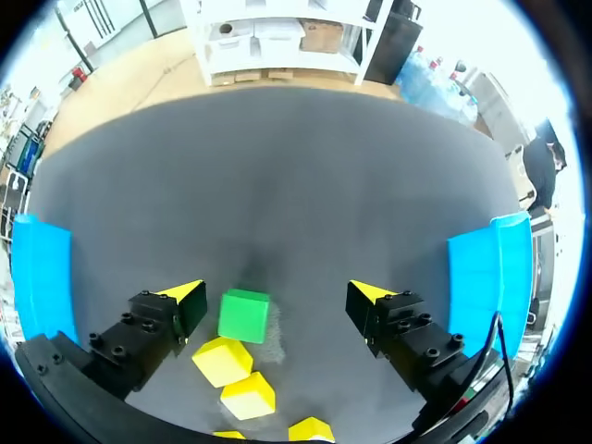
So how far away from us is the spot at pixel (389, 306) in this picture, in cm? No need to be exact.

Roughly 7 cm from the viewpoint.

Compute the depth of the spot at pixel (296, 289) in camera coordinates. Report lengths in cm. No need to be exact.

Close to 14 cm.

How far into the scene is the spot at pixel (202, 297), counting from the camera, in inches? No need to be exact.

It's about 4 in away.

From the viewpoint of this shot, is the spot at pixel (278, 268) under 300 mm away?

yes

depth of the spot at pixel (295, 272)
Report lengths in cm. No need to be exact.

That's 14 cm.

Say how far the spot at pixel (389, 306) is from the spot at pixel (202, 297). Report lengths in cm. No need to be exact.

Best guess: 10 cm.

